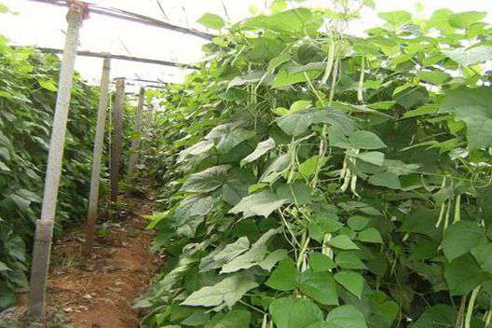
The longest measurement of the wooden stake at (53, 170) is around 2.0 meters.
Looking through the camera, the wooden stake at (53, 170) is about 4.1 meters away.
